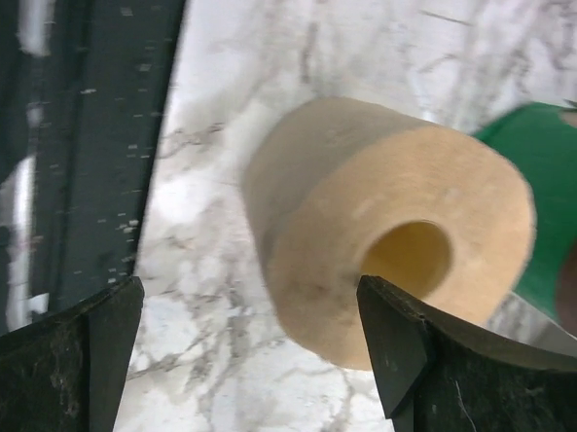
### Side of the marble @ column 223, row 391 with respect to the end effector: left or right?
left

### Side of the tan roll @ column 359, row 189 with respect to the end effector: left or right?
right

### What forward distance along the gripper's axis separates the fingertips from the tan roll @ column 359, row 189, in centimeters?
1.6 centimeters

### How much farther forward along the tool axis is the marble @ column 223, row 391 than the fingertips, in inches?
0.8 inches

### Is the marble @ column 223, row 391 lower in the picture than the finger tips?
yes

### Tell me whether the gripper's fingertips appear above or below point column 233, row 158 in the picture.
below

